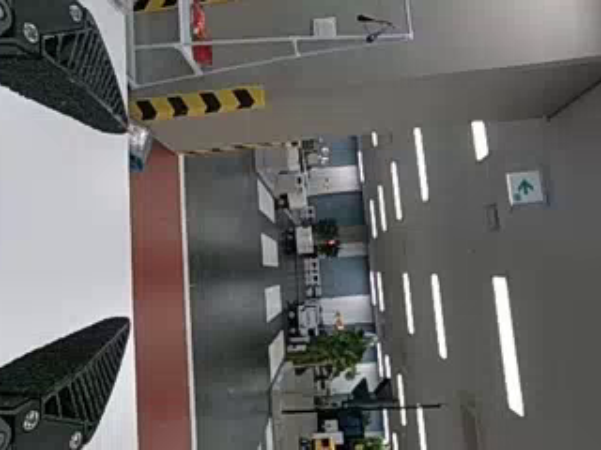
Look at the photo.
Which is nearer to us in this shot, the point at x=312, y=227 or the point at x=385, y=154?
the point at x=385, y=154
If I'm looking through this camera, how far away is the point at x=419, y=36 in m?
2.17 meters
How far is the point at x=508, y=242 from where the picture was taken in m?
3.74 meters
Work out how far the point at x=42, y=278 is from the camera's viewpoint. (Unit: m)
0.38 meters
the point at x=265, y=389 or the point at x=277, y=98 nearer to camera
the point at x=277, y=98
How far is the point at x=419, y=36 from the point at x=508, y=242 in m?
2.31 meters
